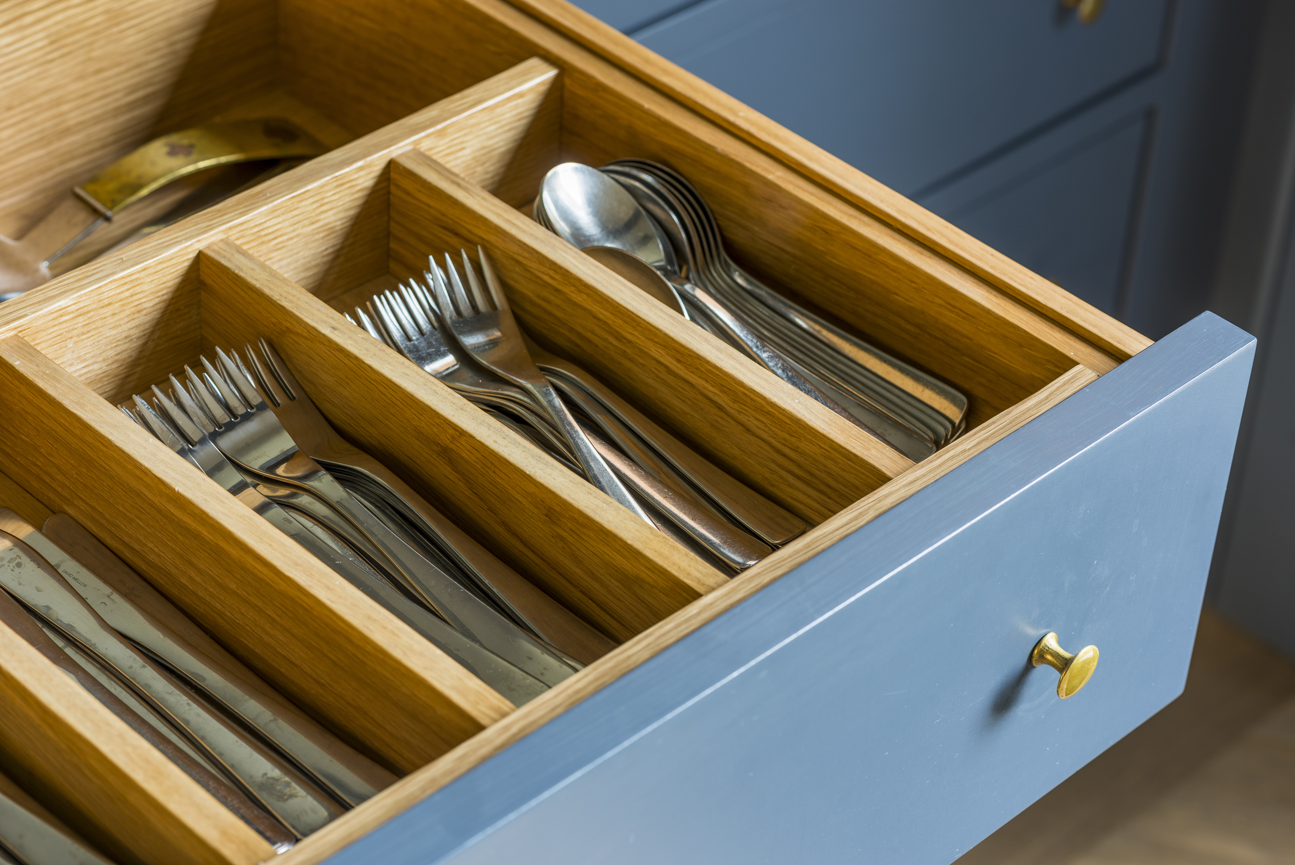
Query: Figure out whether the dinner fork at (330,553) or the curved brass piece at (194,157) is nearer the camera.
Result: the dinner fork
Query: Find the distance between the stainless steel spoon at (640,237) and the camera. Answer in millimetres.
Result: 800 millimetres
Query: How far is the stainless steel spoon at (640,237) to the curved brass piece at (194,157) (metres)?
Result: 0.206 metres
